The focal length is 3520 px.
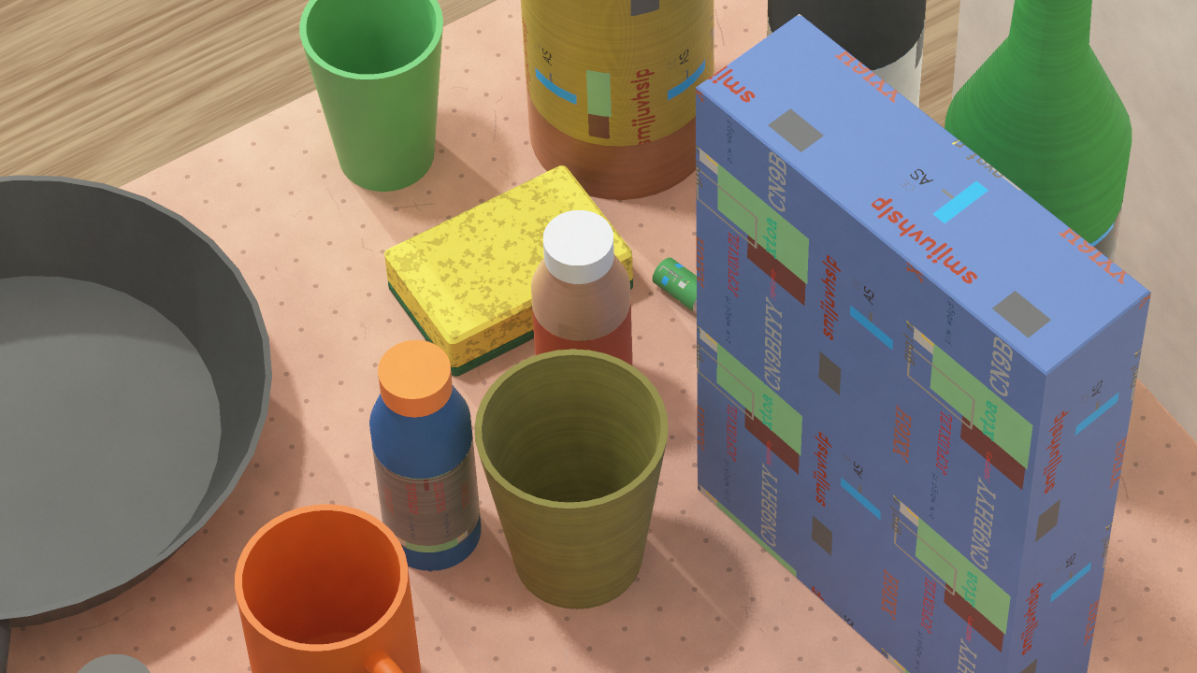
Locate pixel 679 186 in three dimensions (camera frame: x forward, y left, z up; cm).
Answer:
(166.0, -3.8, 7.1)

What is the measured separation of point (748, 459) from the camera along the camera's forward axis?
149.6 cm

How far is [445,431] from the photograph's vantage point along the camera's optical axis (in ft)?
4.806

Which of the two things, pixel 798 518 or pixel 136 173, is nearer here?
pixel 798 518

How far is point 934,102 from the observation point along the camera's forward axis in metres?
2.850

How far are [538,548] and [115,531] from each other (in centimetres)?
20.0

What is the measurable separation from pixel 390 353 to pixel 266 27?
149.4 centimetres

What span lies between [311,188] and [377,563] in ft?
0.878

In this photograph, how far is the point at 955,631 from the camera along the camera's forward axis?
143.5 centimetres

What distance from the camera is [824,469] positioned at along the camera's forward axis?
1.443 meters

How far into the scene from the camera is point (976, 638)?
1423 mm

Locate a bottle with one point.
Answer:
(582, 289)

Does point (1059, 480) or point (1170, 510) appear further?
point (1170, 510)

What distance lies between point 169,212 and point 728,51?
29.1cm

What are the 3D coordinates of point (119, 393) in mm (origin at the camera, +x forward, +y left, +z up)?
(1592, 216, -26)

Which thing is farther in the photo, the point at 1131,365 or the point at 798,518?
the point at 798,518

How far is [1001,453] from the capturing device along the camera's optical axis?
4.313 feet

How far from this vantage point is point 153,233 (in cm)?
160.7
